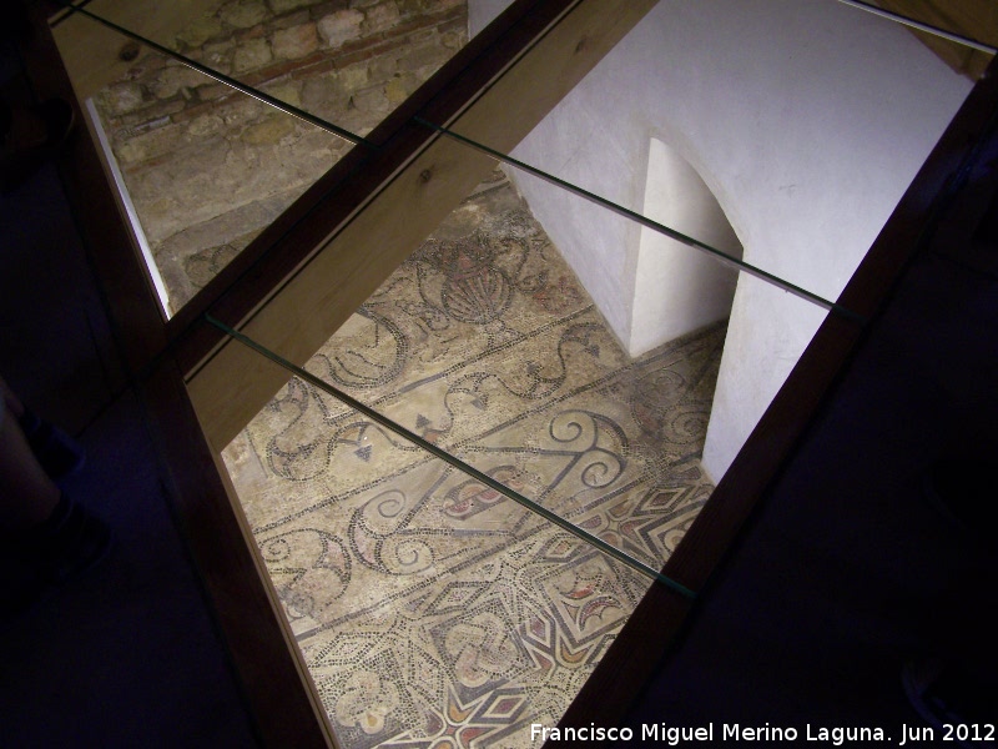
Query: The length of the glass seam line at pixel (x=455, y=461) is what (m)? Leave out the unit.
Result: 1.00
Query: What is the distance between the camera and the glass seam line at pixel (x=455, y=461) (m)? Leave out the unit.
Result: 2.59
